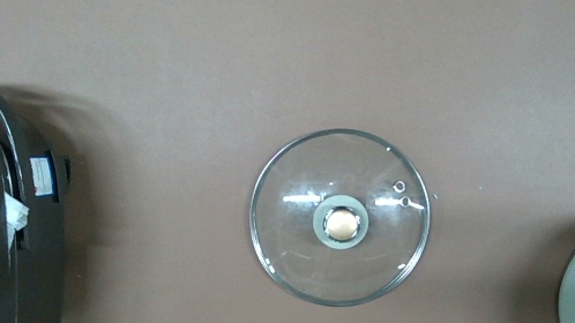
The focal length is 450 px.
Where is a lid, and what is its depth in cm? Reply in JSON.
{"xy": [340, 208], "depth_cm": 55.0}
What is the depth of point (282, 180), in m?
0.602
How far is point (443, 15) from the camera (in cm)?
56.7
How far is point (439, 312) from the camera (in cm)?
62.3
